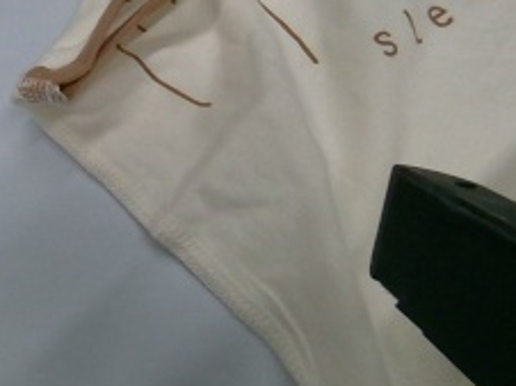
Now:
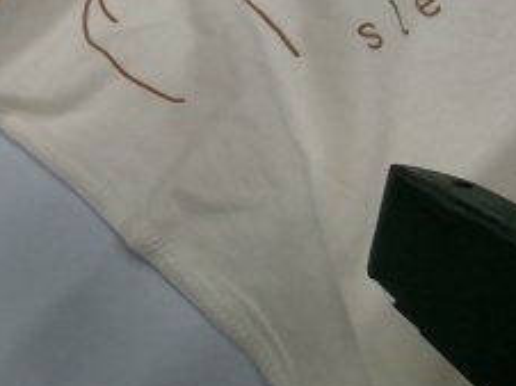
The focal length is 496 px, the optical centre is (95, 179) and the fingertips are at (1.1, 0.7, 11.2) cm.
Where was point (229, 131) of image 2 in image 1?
[252, 132]
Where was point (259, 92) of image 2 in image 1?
[281, 95]
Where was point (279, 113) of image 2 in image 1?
[298, 116]
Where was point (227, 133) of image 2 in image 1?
[250, 134]
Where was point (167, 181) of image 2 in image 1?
[193, 178]
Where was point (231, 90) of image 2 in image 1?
[255, 93]
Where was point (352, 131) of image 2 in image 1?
[368, 134]
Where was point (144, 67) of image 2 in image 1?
[173, 72]
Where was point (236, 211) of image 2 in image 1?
[258, 206]
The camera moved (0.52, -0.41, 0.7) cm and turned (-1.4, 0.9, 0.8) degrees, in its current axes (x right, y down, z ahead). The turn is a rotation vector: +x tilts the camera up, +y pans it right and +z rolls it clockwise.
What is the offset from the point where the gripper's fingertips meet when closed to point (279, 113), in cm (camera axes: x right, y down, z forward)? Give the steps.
Same point in image 1: (298, 116)
Lens distortion: small, but there's too little parallax to triangulate reliably
Estimated depth ≈ 13.7 cm
Right of the camera = (x - centre x) · depth / focal length = (279 - 95) · 13.7 / 496 = 5.1 cm
Down from the camera = (y - centre y) · depth / focal length = (113 - 179) · 13.7 / 496 = -1.8 cm
Offset = (right, down, depth) - fingertips = (5.1, -1.8, 13.7) - (1.1, 0.7, 11.2) = (4.0, -2.5, 2.5) cm
Between the fingers? no
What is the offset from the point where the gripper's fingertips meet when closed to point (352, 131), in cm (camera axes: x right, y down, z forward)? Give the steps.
Same point in image 1: (368, 134)
Lens distortion: small
With the camera's turn undone = (368, 134) rotated by (1.4, -0.9, -0.8) degrees = (358, 118)
Disparity in y = 118 - 131 = -13 px
Pixels from centre = 118 - 179 = -61 px
Depth = (focal length · move down - pixels from centre · move ahead) / disparity = (496 · (-0.41) - (-61) · 0.7) / (-13) = (-203.36 - (-42.7)) / (-13) = -160.66 / (-13) = 12.4 cm
Right of the camera = (x - centre x) · depth / focal length = (352 - 95) · 12.4 / 496 = 6.4 cm
Down from the camera = (y - centre y) · depth / focal length = (131 - 179) · 12.4 / 496 = -1.2 cm
Offset = (right, down, depth) - fingertips = (6.4, -1.2, 12.4) - (1.1, 0.7, 11.2) = (5.3, -1.9, 1.2) cm
Between the fingers? no
